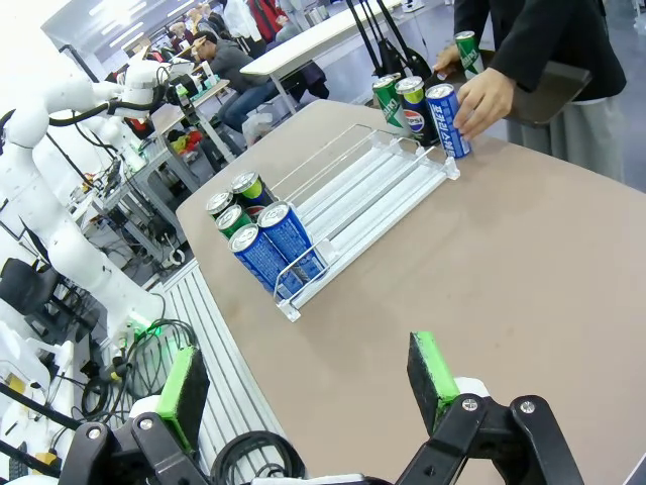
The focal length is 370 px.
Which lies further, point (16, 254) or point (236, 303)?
point (16, 254)

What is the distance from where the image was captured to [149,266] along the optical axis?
279.8 centimetres

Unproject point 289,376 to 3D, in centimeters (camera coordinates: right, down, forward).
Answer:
(-4.8, 17.3, 49.2)

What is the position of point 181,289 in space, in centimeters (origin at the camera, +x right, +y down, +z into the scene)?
(-42.2, 11.0, 102.8)

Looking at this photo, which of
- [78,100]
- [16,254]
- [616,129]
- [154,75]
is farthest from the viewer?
[16,254]

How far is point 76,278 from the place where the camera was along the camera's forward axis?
0.77 metres

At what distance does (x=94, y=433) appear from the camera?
85 millimetres

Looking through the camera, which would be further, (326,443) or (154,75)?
(154,75)

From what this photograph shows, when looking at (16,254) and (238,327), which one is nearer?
(238,327)

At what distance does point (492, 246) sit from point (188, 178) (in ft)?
8.38

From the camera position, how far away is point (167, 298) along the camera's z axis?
1032mm

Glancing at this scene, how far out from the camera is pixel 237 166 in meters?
1.06

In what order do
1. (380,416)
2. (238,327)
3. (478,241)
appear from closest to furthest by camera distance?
(380,416) → (478,241) → (238,327)

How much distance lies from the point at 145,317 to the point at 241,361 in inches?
14.48

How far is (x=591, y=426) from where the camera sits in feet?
0.88

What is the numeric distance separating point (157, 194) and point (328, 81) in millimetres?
2078

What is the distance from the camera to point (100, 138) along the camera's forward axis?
213.2 centimetres

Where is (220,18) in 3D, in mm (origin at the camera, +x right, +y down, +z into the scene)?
(-1202, -2713, 3557)

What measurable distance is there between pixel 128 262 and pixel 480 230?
10.550ft

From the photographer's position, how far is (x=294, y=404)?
457 millimetres

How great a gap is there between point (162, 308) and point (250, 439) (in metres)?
0.55

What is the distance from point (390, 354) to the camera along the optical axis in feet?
1.46

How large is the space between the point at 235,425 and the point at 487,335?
502 millimetres
